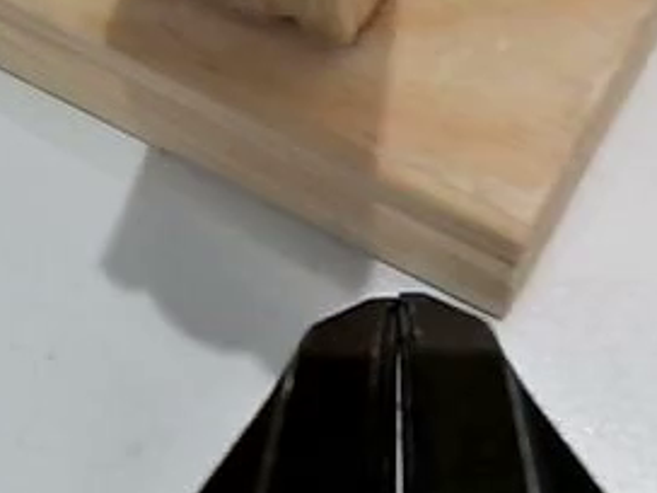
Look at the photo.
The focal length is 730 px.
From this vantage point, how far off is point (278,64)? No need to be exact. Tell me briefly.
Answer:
Estimated at 101 millimeters.
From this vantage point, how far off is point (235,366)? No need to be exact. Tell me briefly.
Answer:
Estimated at 117 millimeters.
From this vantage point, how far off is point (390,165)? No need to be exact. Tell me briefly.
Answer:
Estimated at 95 millimeters.
